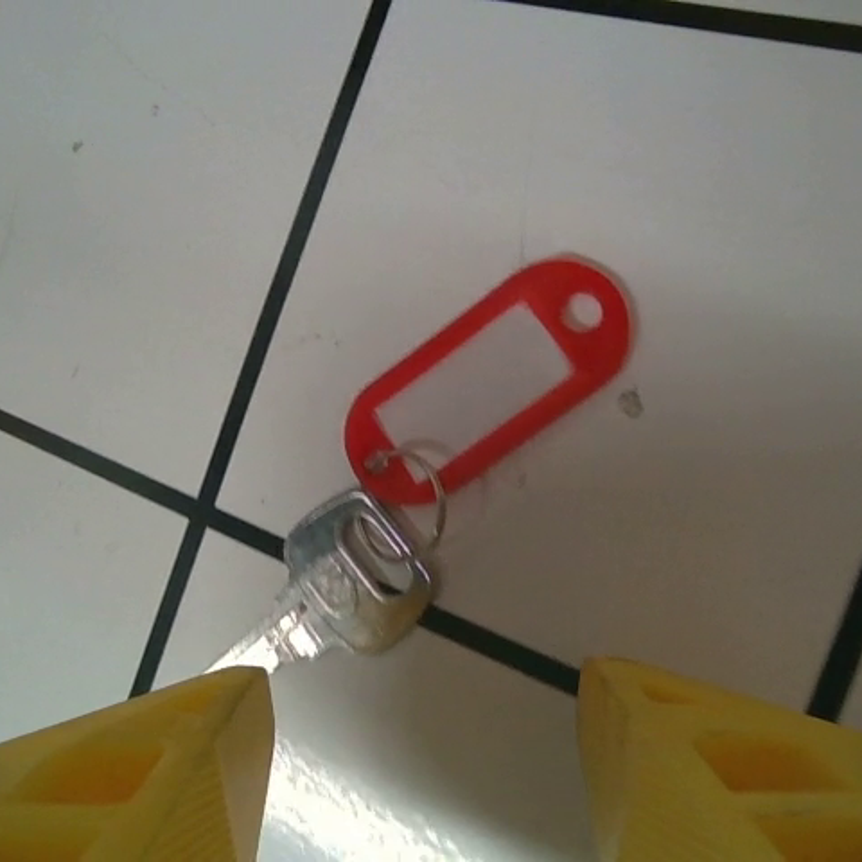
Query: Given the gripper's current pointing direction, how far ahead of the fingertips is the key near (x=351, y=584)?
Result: 2.5 centimetres.
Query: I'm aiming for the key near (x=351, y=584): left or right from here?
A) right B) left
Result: B) left
